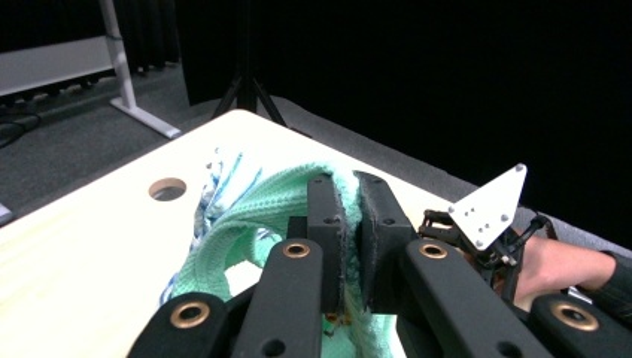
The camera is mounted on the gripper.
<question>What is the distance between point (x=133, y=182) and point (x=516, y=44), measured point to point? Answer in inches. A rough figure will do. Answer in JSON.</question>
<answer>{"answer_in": 38}</answer>
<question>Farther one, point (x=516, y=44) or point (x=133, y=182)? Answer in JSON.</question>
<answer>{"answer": "point (x=516, y=44)"}</answer>
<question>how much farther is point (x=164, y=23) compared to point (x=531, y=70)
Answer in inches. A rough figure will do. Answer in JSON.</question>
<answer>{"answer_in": 47}</answer>
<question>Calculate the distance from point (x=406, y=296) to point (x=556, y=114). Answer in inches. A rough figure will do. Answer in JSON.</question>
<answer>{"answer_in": 40}</answer>
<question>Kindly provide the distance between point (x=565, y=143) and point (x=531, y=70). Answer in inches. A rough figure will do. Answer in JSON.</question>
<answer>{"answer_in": 9}</answer>
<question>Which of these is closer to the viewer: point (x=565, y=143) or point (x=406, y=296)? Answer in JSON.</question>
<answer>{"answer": "point (x=406, y=296)"}</answer>
